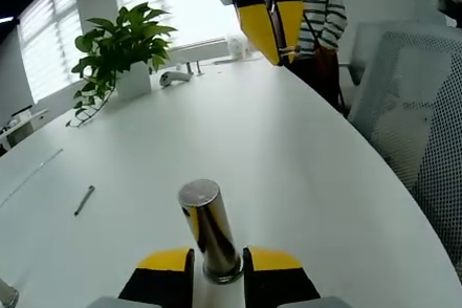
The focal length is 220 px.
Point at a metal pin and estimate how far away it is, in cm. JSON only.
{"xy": [201, 200], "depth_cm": 9.5}
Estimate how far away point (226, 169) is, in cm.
23.1
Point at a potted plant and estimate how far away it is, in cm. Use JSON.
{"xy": [119, 47], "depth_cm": 63.7}
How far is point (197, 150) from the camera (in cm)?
28.4
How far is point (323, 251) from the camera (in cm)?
11.9
